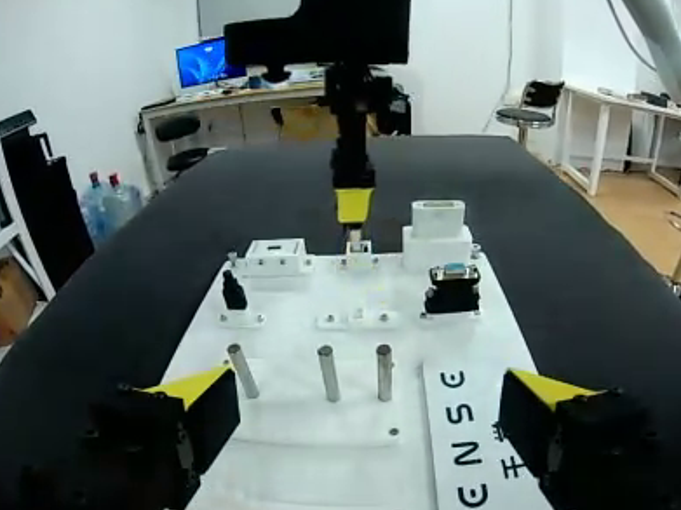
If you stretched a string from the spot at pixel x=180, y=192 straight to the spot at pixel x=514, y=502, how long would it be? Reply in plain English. The spot at pixel x=180, y=192 and the spot at pixel x=514, y=502 sit about 619 mm from each other.
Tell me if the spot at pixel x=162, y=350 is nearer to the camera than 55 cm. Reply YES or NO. YES
